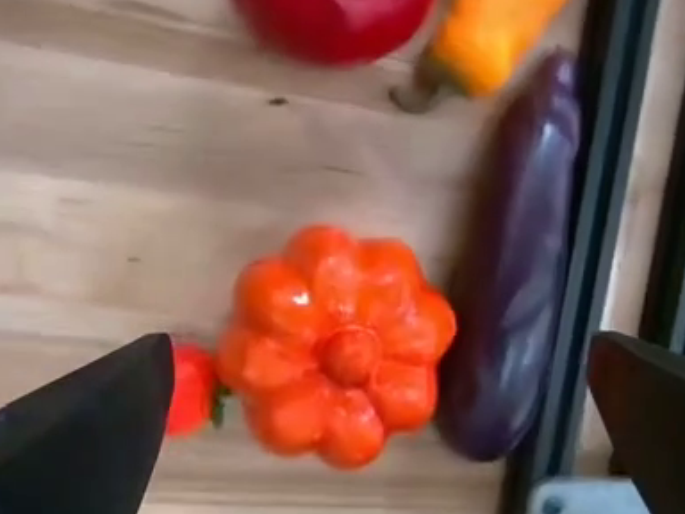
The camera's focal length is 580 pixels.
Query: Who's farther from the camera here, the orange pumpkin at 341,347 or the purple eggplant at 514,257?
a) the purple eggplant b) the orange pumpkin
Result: a
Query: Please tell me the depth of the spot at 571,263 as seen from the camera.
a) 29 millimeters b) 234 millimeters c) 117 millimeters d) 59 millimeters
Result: b
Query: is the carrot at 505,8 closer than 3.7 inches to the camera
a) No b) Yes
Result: a
